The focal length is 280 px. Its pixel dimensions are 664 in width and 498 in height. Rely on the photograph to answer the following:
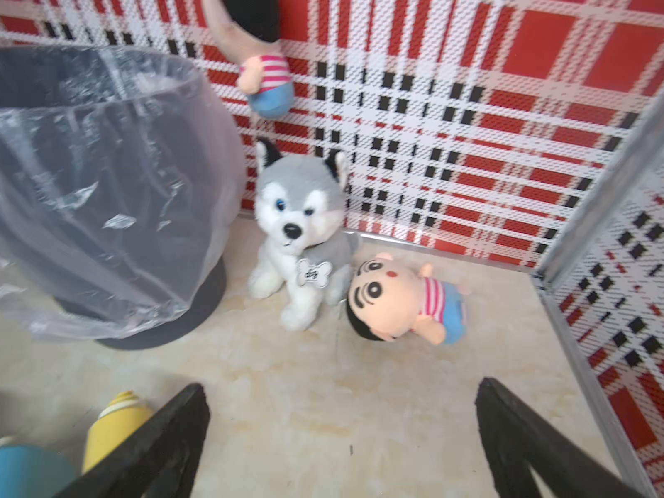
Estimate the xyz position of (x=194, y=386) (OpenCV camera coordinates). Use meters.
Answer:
(-0.044, 0.042, 0.092)

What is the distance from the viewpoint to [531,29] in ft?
1.25

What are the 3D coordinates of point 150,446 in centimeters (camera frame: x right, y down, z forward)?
(-4.5, 4.5, 7.0)

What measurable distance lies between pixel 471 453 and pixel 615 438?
260 mm

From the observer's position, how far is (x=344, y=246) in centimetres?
43.2

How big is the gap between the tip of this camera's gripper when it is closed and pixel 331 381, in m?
0.30

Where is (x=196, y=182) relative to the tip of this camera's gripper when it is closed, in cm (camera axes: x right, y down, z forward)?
(-12.5, -10.6, 16.0)

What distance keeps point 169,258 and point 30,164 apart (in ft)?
0.35

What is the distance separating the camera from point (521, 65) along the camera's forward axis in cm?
40.7

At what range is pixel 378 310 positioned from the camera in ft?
1.20

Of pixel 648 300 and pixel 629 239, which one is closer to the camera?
pixel 648 300

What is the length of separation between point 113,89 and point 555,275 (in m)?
0.80

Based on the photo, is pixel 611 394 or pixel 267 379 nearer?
pixel 267 379

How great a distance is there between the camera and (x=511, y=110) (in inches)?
17.55

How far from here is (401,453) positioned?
31.9cm

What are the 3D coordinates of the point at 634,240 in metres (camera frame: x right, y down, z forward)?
(0.478, -0.013, 0.426)

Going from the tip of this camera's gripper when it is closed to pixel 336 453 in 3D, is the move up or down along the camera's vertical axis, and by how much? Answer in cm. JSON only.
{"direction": "down", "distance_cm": 16.4}

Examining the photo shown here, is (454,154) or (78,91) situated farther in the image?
(454,154)

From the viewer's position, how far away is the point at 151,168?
22.4 centimetres

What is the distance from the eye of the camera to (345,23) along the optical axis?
0.42 m

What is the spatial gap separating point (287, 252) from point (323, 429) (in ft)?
0.65

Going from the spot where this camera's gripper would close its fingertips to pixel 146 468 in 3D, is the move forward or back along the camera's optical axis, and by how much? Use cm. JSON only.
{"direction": "back", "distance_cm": 2.7}

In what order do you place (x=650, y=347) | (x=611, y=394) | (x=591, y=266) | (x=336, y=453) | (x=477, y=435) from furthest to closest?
1. (x=591, y=266)
2. (x=611, y=394)
3. (x=650, y=347)
4. (x=477, y=435)
5. (x=336, y=453)

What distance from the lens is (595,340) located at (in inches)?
18.44

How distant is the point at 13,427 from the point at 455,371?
1.713 ft

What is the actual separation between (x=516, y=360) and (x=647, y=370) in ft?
0.55

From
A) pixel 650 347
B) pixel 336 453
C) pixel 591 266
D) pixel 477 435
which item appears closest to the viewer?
pixel 336 453
